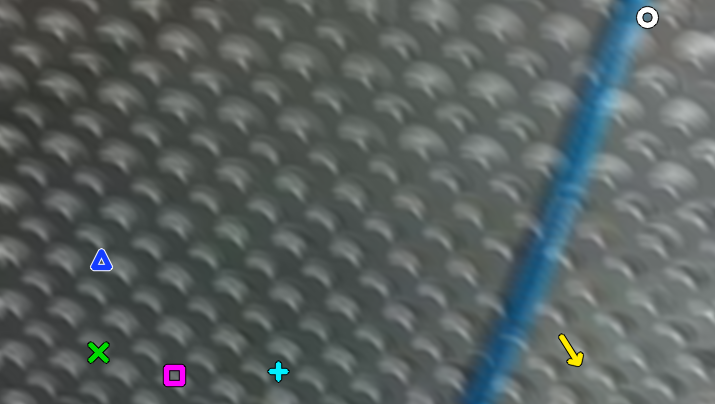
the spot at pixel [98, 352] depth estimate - 42.4 cm
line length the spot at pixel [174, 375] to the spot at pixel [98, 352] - 2.8 cm
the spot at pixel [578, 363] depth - 38.3 cm
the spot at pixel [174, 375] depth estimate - 42.2 cm
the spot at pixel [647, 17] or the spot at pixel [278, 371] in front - the spot at pixel [647, 17]
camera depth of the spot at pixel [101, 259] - 41.2 cm
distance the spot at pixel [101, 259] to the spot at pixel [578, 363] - 16.9 cm
